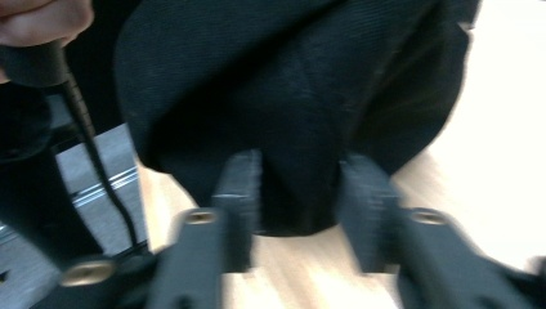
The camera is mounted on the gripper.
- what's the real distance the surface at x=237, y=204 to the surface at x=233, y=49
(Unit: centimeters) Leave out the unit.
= 5.2
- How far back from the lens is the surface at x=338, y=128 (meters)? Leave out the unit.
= 0.081
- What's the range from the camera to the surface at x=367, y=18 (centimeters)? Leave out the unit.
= 8.4
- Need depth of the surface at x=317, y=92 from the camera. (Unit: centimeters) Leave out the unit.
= 9.2
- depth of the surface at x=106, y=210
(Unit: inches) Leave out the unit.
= 44.1
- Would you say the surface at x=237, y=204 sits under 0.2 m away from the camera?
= yes
